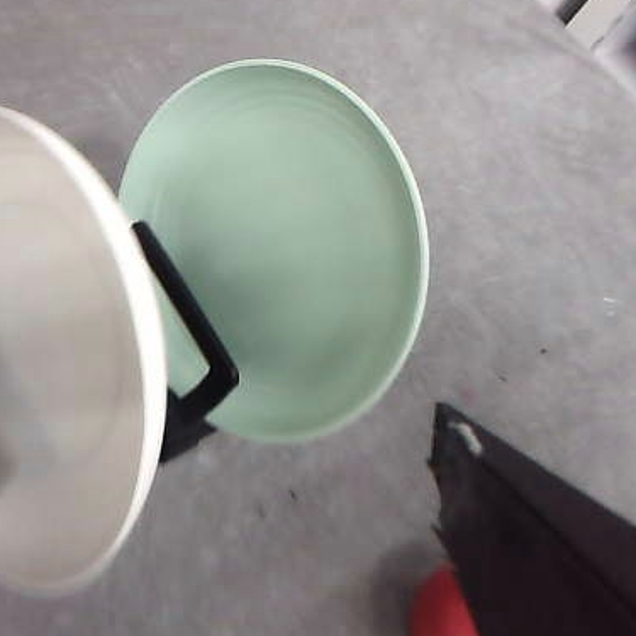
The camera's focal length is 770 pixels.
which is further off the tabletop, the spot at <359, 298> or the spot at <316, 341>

spot at <359, 298>

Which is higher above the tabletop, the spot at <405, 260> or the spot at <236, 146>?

spot at <405, 260>

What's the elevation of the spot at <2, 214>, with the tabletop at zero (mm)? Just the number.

122

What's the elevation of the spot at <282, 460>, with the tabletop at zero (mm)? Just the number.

0

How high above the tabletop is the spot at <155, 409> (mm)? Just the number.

154

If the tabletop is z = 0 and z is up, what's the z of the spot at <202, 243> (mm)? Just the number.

61

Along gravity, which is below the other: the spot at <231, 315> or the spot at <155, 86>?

spot at <155, 86>

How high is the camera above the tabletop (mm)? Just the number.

417

